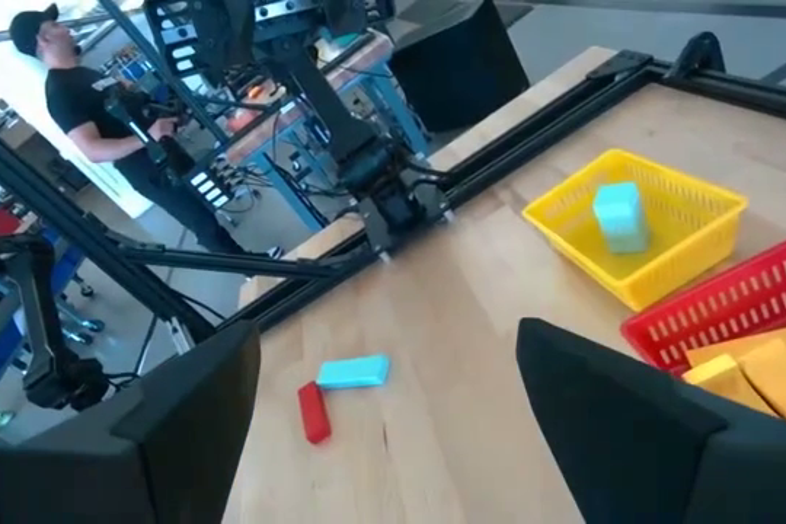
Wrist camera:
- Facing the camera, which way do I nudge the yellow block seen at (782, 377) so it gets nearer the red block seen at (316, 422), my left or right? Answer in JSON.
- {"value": "right"}
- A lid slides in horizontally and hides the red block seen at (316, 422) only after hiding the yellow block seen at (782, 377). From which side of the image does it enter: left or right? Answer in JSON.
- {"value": "right"}
